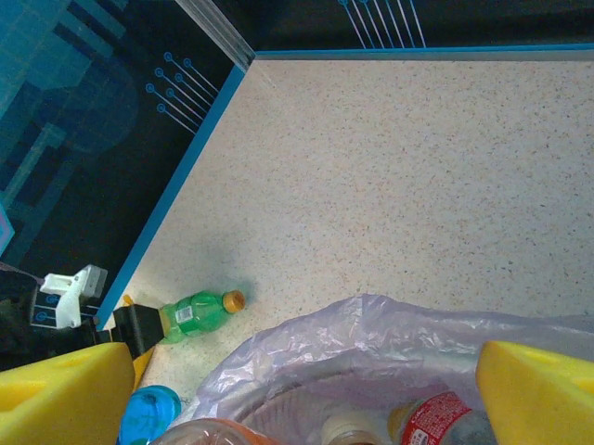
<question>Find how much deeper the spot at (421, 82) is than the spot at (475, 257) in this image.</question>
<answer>12.6cm</answer>
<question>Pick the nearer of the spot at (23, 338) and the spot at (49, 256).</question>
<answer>The spot at (23, 338)</answer>
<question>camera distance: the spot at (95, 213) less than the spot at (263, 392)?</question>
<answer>No</answer>
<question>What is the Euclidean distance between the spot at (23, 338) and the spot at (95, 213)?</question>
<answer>40.2cm</answer>
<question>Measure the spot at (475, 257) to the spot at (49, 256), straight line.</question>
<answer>70.5cm</answer>
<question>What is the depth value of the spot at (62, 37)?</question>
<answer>58.3cm</answer>
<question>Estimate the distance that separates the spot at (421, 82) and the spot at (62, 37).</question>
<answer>57.2cm</answer>
